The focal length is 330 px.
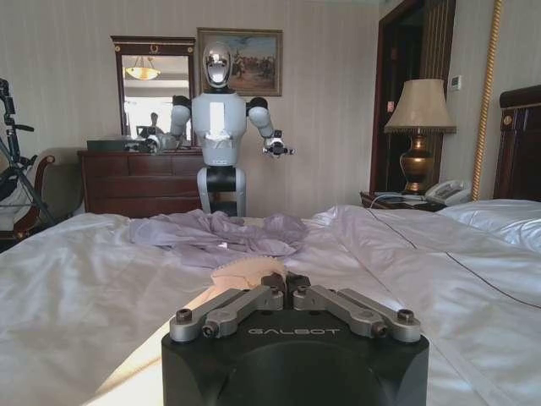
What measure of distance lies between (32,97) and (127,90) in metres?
0.887

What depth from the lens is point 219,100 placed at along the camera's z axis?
66.16 inches

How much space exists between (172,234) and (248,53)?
265.1 cm

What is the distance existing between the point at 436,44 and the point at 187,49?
2.114 metres

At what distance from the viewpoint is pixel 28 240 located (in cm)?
109.3

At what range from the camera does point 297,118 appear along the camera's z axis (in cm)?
335.9

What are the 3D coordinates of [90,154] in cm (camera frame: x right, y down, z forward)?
(-146.1, -41.9, 273.3)

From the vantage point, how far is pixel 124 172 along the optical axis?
9.231ft

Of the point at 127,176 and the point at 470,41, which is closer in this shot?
the point at 470,41

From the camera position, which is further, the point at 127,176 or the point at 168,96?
the point at 168,96

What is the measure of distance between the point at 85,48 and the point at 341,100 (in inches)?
98.02

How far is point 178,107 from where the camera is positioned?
5.685 feet

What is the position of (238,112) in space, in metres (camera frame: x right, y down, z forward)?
(-0.143, -0.478, 1.706)

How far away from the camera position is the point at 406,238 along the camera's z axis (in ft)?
3.270

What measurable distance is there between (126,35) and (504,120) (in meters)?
3.103

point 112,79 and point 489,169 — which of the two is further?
point 112,79

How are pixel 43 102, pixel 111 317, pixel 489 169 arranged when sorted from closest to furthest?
pixel 111 317
pixel 489 169
pixel 43 102

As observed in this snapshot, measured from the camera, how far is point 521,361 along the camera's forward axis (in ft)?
1.417

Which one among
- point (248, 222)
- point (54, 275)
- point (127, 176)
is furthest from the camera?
point (127, 176)

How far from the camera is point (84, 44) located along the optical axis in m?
3.042

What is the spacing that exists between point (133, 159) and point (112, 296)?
232.6 cm

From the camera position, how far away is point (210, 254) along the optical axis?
90.9 centimetres

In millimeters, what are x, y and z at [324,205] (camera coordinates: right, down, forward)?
(618, 13, 3563)
